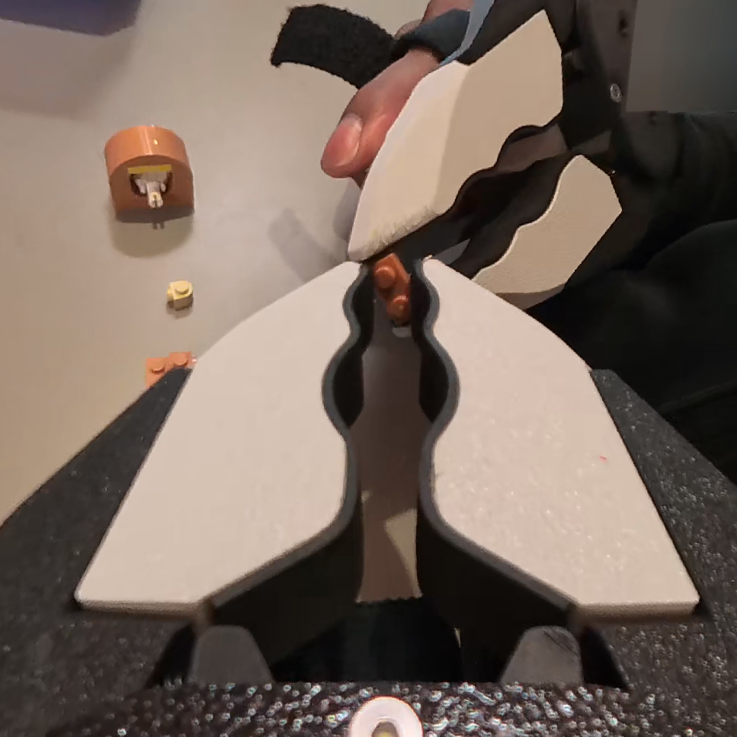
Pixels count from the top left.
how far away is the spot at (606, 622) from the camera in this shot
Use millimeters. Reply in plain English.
The depth of the spot at (606, 622) is 63 millimeters.
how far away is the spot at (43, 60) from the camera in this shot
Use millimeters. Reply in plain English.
The depth of the spot at (43, 60) is 287 millimeters.
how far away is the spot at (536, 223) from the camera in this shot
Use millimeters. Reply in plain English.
The depth of the spot at (536, 223) is 165 millimeters.
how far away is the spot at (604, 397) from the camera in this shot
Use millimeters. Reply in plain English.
The depth of the spot at (604, 397) is 89 millimeters.
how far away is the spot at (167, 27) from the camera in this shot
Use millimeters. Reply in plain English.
The depth of the spot at (167, 27) is 315 millimeters.
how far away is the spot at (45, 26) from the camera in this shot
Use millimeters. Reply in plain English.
The depth of the spot at (45, 26) is 298 millimeters.
